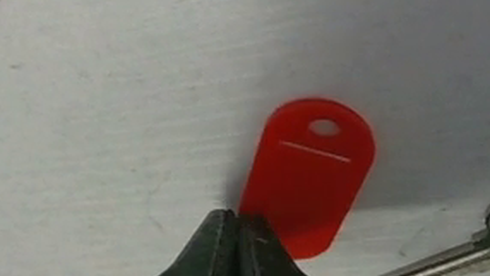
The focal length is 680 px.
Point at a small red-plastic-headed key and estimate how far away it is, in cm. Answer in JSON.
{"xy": [309, 168], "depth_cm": 13.3}
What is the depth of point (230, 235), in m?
0.127
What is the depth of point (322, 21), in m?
0.112
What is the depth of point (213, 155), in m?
0.141
